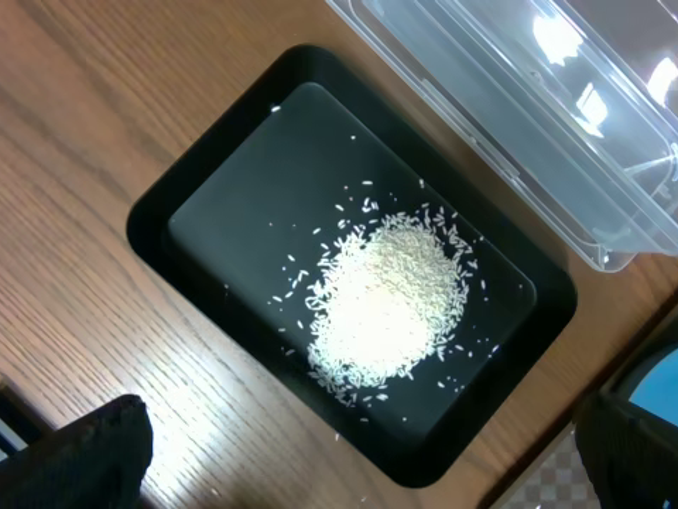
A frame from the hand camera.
The along-axis distance from the fingertips to the black tray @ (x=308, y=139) works out to 11.1 inches.
